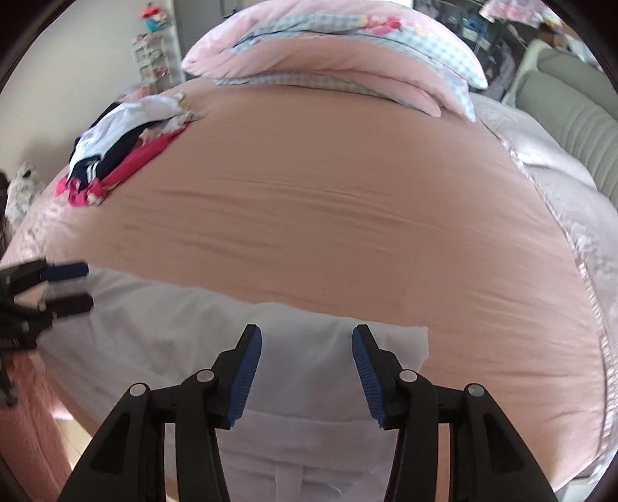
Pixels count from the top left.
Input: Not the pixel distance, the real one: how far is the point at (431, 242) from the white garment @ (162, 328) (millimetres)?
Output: around 283 millimeters
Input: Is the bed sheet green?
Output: No, the bed sheet is pink.
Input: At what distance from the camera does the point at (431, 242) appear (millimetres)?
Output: around 243 millimeters
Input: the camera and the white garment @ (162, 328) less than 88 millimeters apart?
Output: no
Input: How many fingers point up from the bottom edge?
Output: Two fingers point up from the bottom edge.
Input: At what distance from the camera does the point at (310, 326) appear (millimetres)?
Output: around 156 millimeters
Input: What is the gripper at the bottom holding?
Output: The gripper at the bottom is open and holding nothing.
